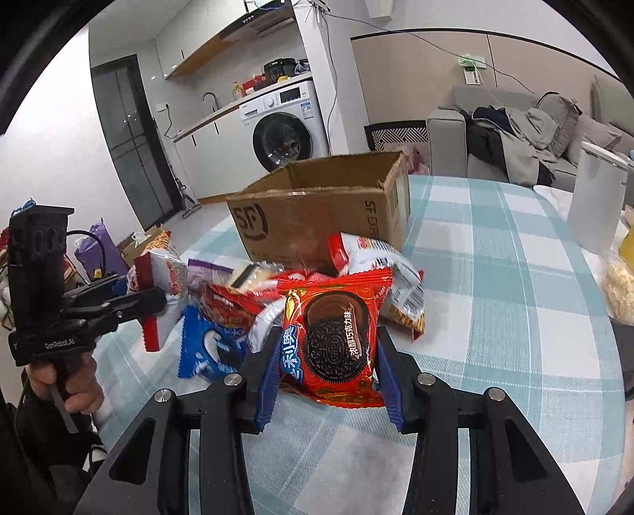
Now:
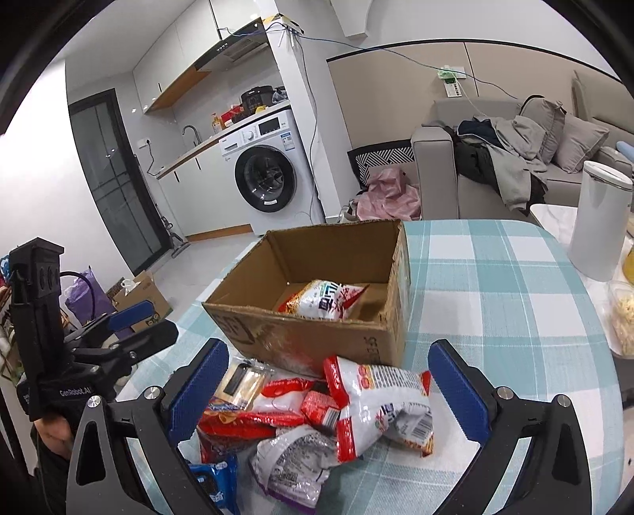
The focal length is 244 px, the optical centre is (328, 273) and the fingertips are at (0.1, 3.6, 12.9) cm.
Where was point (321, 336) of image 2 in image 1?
[329, 211]
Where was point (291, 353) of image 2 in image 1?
[300, 238]
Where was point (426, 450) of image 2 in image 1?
[417, 328]
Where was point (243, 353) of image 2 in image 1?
[253, 255]
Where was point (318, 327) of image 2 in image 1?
[327, 197]
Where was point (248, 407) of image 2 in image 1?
[253, 289]
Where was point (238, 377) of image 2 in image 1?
[246, 274]
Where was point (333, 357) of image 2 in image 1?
[337, 233]
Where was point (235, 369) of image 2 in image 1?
[243, 270]
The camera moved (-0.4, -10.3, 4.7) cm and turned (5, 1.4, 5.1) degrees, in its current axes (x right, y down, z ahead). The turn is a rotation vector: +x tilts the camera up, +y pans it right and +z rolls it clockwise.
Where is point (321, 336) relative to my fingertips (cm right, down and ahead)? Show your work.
Match in image 1: (329, 211)
Lens distortion: small
Corrected for the turn = (329, 211) rotated by (-5, -1.4, -5.1) degrees = (319, 234)
Shift in y = 234 - 336 = -102 px
Pixels from centre = 234 - 273 = -39 px
Depth = (focal length × move down - pixels from centre × move ahead) / shift = (244 × (-10.3) - (-39) × 4.7) / (-102) = (-2513.2 - (-183.3)) / (-102) = -2329.9 / (-102) = 22.8 cm
Right of the camera ≈ -0.6 cm
Down from the camera ≈ 6.1 cm
From the fingertips = (right, down, depth) - fingertips = (-0.6, 6.1, 22.8) - (0.1, 3.6, 12.9) = (-0.7, 2.5, 9.9) cm
Would the fingertips close on that exact spot? no
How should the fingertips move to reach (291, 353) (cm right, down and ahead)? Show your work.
Match in image 1: (300, 238)
Lens distortion: small
Corrected for the turn = (300, 238) rotated by (-5, -1.4, -5.1) degrees = (292, 262)
Shift in y = 262 - 353 = -91 px
Pixels from centre = 262 - 273 = -11 px
Depth = (focal length × move down - pixels from centre × move ahead) / shift = (244 × (-10.3) - (-11) × 4.7) / (-91) = (-2513.2 - (-51.7)) / (-91) = -2461.5 / (-91) = 27.0 cm
Right of the camera ≈ -4.3 cm
Down from the camera ≈ 9.3 cm
From the fingertips = (right, down, depth) - fingertips = (-4.3, 9.3, 27.0) - (0.1, 3.6, 12.9) = (-4.4, 5.7, 14.1) cm
Would the fingertips close on that exact spot? no
